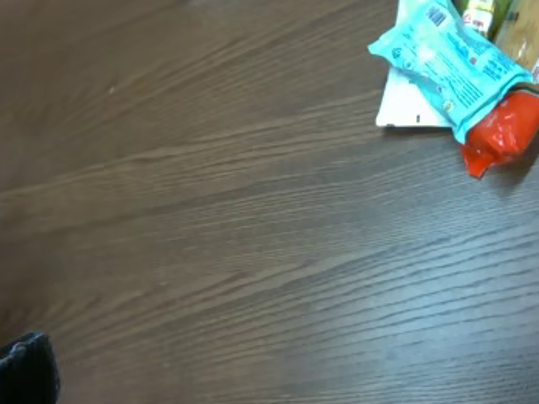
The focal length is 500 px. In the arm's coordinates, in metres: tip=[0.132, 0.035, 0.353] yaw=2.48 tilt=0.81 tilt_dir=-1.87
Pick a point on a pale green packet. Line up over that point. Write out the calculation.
Pale green packet: at (431, 47)
Going straight down, the gripper lands at: (447, 344)
Gap right in the picture ≈ 0.011 m (as if seen from straight overhead; perspective puts the point's pixel left of the landing spot)
Gap up in the picture ≈ 0.248 m
Picture right, in the arm's axes = (cos(yaw), sin(yaw)) = (cos(2.48), sin(2.48)) = (-0.789, 0.614)
Picture up, in the arm's axes = (-sin(yaw), cos(yaw)) = (-0.614, -0.789)
Move = gap right * picture right + gap up * picture up = 0.011 * (-0.789, 0.614) + 0.248 * (-0.614, -0.789) = (-0.161, -0.189) m
Goal = tip + move = (0.132, 0.035) + (-0.161, -0.189) = (-0.029, -0.154) m
Distance to move = sqrt((-0.161)^2 + (-0.189)^2) = 0.248 m
Lined up to begin with (within 0.02 m)? 0.248 >= 0.02, so no
